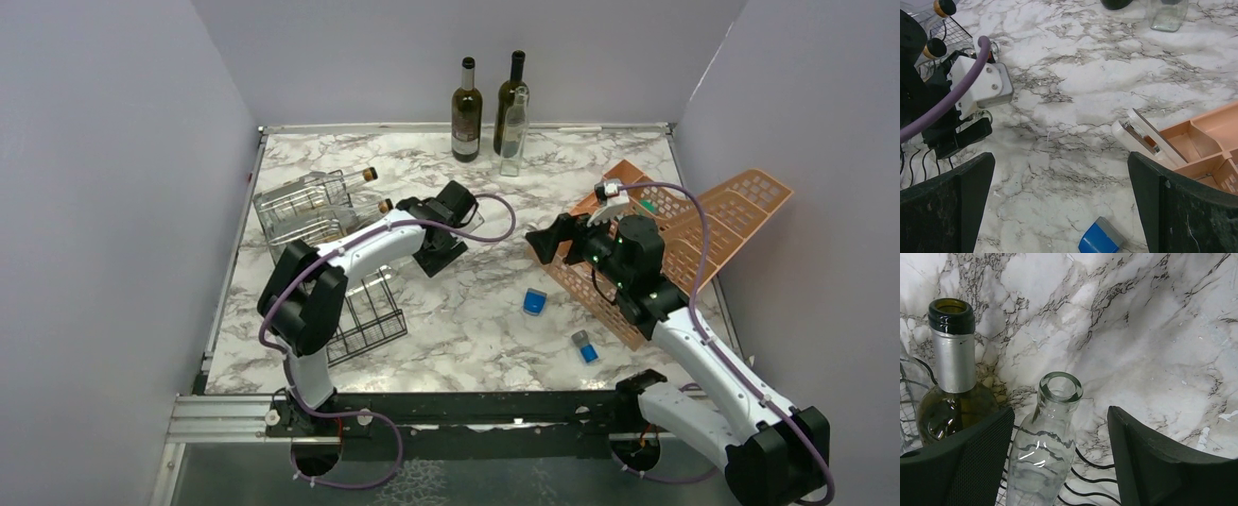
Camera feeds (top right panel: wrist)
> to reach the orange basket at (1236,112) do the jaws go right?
Yes.
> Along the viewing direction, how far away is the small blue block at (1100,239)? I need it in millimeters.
287 mm.
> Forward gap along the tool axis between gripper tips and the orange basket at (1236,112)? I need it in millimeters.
109 mm.
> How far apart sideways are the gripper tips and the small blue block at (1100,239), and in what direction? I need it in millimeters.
45 mm right.
